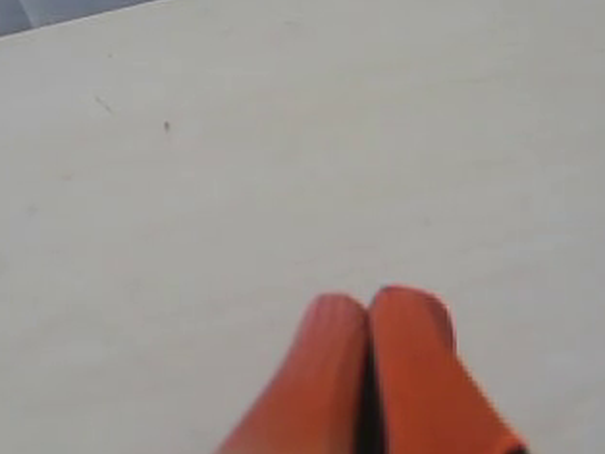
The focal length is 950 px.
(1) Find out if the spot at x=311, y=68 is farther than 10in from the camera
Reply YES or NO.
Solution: YES
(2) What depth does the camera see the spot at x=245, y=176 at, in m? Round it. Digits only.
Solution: 0.48
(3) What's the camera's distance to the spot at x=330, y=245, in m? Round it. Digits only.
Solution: 0.43
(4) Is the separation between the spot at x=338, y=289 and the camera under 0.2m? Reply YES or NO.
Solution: NO
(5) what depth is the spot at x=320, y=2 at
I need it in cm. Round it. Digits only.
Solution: 61
